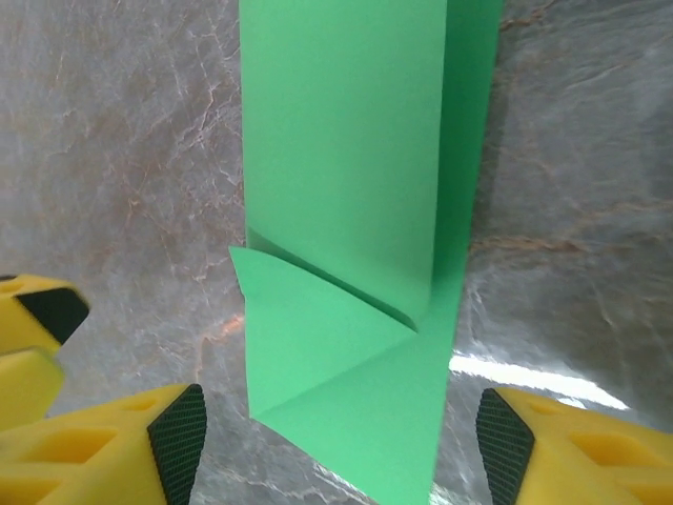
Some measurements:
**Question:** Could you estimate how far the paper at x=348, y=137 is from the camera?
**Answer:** Roughly 13 cm

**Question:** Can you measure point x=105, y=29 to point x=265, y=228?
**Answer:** Roughly 16 cm

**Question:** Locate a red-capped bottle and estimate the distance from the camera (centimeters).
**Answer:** I can't tell, because I don't see any red-capped bottle.

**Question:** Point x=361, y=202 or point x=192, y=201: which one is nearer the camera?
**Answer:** Point x=361, y=202

